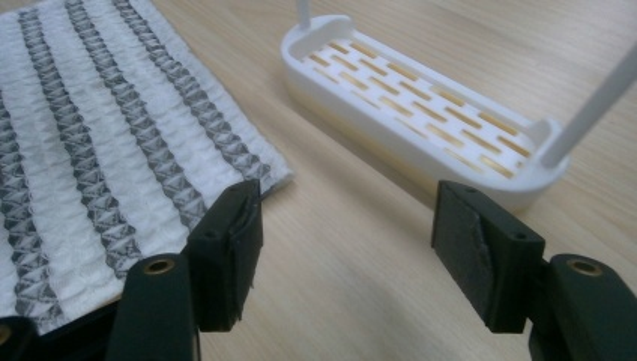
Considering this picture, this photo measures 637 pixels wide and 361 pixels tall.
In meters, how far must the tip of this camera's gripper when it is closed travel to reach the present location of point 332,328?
0.06

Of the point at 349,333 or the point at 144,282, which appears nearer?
the point at 144,282

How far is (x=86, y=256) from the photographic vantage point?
14.4 cm

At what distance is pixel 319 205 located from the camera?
16.2 cm

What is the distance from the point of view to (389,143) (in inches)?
6.42

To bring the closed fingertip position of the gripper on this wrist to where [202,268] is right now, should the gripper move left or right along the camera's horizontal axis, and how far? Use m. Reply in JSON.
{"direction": "left", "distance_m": 0.033}

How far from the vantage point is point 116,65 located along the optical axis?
0.22 m

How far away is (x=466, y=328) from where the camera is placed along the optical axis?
12.9 cm

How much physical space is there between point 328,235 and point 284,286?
0.099ft

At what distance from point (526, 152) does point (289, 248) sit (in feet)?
0.41

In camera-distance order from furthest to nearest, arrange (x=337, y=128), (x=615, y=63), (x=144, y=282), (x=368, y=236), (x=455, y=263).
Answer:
(x=615, y=63)
(x=337, y=128)
(x=368, y=236)
(x=455, y=263)
(x=144, y=282)

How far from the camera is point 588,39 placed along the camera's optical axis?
9.22 inches

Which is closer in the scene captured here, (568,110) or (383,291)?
(383,291)

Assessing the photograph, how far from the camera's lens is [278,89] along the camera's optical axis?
0.687 feet

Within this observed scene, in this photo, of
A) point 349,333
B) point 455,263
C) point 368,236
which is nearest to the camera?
point 455,263

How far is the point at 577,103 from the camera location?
0.20m

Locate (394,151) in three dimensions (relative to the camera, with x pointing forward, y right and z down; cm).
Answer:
(16.4, 3.8, -1.5)

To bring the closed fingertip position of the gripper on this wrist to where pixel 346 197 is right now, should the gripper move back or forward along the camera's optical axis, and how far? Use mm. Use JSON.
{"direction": "forward", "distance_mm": 51}

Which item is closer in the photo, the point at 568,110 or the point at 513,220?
the point at 513,220

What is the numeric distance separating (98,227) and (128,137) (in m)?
0.06

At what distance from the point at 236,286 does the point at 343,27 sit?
0.625 ft

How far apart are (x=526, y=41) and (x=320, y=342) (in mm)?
247

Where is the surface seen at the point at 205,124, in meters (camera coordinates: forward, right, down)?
(0.185, -0.064, -0.032)

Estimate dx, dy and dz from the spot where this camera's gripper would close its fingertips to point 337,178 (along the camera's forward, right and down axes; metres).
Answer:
(0.058, 0.001, -0.008)

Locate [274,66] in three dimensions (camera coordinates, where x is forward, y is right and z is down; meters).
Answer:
(0.222, -0.030, -0.077)

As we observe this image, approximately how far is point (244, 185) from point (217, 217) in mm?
19

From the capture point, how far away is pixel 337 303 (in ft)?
0.45
